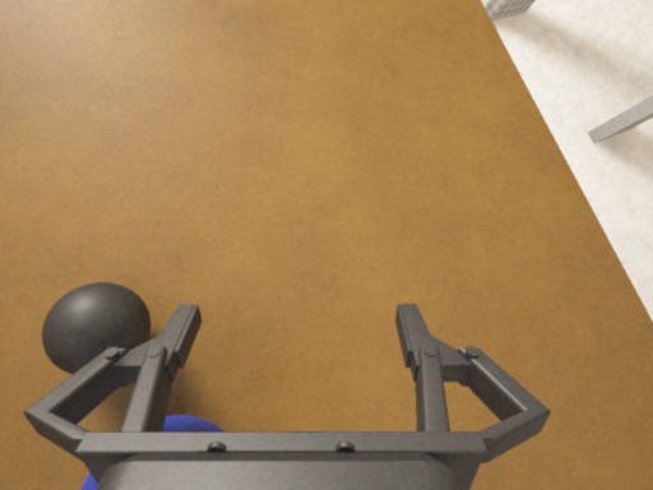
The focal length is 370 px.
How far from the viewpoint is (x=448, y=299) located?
0.237m

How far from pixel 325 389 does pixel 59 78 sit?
0.774 feet

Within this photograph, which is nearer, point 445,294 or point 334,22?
point 445,294

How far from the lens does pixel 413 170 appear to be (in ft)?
0.830

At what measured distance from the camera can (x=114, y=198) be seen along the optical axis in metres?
0.205

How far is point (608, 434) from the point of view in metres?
0.241

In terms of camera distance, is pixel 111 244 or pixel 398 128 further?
pixel 398 128

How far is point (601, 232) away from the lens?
0.910 feet

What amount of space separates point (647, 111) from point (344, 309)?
134.4 cm

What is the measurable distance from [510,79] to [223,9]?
0.221 m

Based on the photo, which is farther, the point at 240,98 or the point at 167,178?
the point at 240,98

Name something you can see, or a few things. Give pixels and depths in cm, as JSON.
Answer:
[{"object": "ball", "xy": [93, 324], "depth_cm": 15.2}]

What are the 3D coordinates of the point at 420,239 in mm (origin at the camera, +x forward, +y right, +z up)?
(242, 62, 4)

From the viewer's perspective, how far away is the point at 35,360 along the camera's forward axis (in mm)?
181

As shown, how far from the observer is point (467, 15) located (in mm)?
296

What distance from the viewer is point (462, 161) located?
0.264 m

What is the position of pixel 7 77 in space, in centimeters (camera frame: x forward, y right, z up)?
(20.7, -18.0, 9.4)

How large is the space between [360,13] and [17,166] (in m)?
0.243
